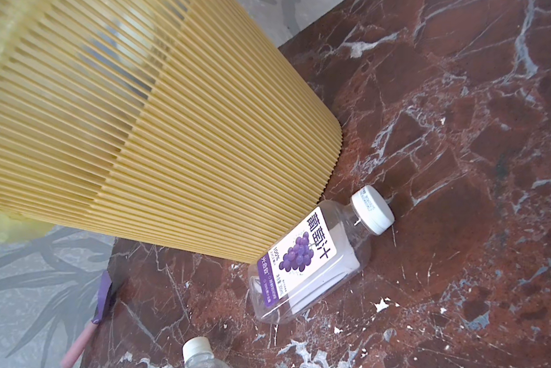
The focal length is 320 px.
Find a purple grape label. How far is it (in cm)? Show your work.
Pixel: (267, 277)
Edge pixels: (262, 256), (272, 304)
Apparent size = √((272 - 262)² + (304 - 256)²) = 49 px
Actual size ≈ 4.9 cm
Distance = focal length × actual size / apparent size = 320 × 4.9 / 49 = 32.0 cm
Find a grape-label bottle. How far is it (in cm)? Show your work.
Pixel: (323, 252)
Edge pixels: (255, 312), (382, 198)
Apparent size = √((382 - 255)² + (312 - 198)²) = 171 px
Actual size ≈ 16.0 cm
Distance = focal length × actual size / apparent size = 320 × 16.0 / 171 = 29.9 cm
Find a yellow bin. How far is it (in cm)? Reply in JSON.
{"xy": [86, 94], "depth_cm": 18.7}
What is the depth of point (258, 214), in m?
0.32
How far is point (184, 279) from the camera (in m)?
0.50
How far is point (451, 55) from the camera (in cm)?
30.4
